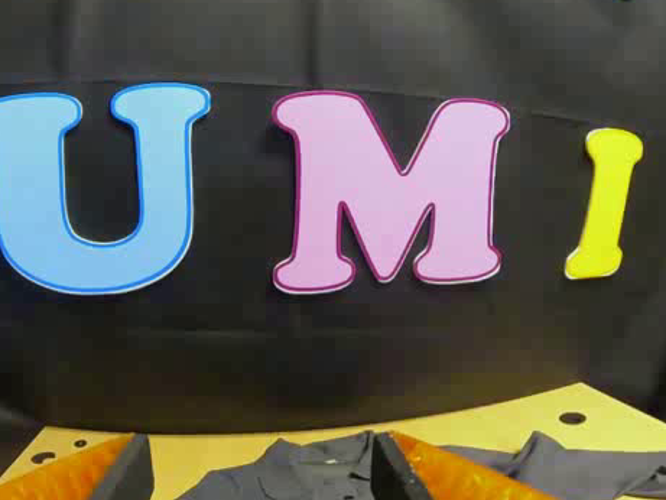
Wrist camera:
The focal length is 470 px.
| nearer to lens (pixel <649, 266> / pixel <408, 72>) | pixel <408, 72> |
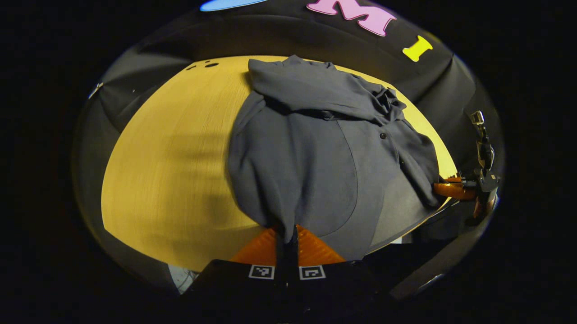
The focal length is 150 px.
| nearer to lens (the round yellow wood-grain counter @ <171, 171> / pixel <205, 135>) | round yellow wood-grain counter @ <171, 171> |
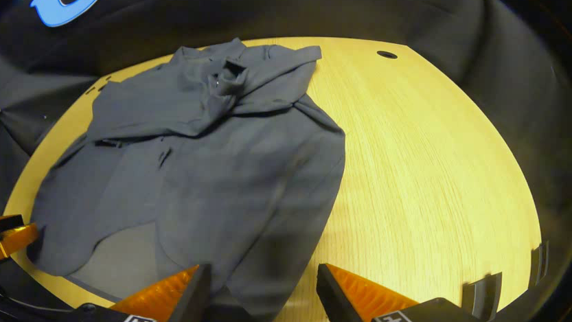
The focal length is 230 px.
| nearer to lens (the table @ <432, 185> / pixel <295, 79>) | table @ <432, 185> |
